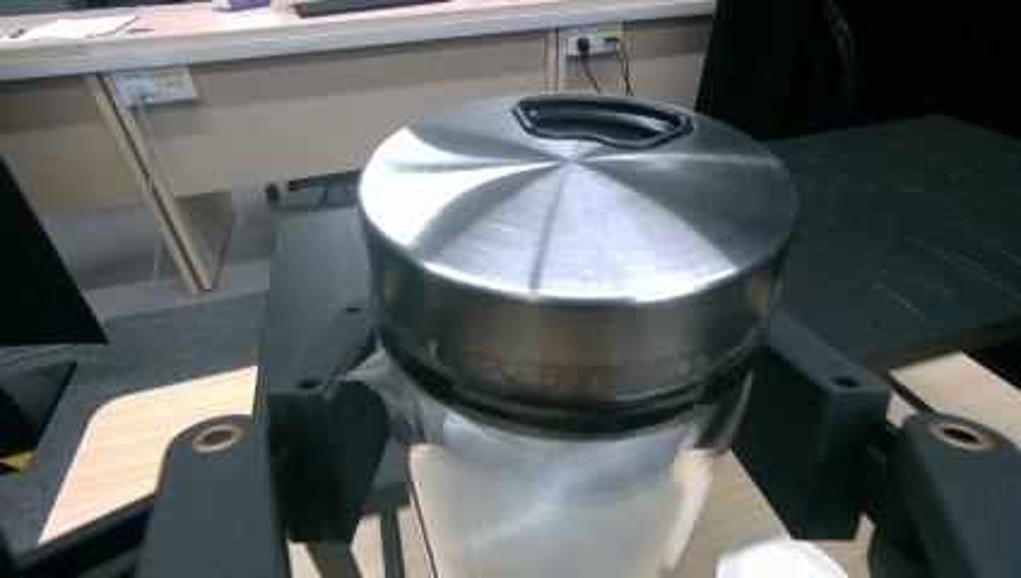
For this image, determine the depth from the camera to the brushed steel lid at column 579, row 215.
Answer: 6 centimetres.
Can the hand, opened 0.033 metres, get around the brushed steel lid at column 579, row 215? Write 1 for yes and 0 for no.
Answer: 0
